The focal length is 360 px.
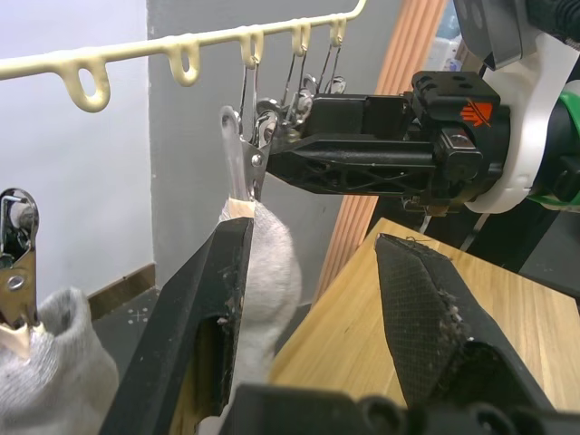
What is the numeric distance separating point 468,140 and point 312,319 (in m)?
0.29

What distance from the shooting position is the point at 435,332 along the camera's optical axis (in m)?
0.07

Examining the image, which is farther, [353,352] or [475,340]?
[353,352]

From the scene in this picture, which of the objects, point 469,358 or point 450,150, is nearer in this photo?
point 469,358

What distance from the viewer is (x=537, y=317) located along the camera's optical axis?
443mm

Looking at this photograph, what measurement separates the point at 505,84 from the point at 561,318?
0.45 meters

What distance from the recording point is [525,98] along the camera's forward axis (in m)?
0.13

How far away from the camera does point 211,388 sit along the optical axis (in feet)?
0.21

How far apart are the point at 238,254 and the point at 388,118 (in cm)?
12.0

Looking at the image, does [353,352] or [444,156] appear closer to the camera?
[444,156]

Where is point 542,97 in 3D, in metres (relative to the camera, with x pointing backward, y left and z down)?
(-0.125, -0.090, -0.043)

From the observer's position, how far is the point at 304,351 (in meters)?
0.34

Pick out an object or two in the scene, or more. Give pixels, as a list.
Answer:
- grey sock (267, 271)
- metal clip (242, 154)

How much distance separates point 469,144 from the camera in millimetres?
125

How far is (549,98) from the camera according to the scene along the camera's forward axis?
125 millimetres

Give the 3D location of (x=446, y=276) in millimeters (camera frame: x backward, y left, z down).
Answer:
(-74, -33, 13)

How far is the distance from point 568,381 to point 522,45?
393 millimetres

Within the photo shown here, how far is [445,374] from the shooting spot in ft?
0.21
